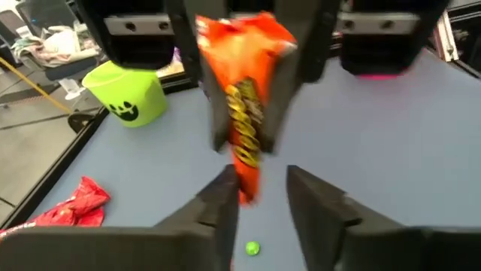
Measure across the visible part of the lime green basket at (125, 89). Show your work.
True size ~ 17.3 cm
Edges: (103, 63), (157, 116)
Size in pixels = sqrt((157 - 103)**2 + (116 - 63)**2) = 76 px
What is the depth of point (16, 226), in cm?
37.7
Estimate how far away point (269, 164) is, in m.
0.35
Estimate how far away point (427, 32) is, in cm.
12.6
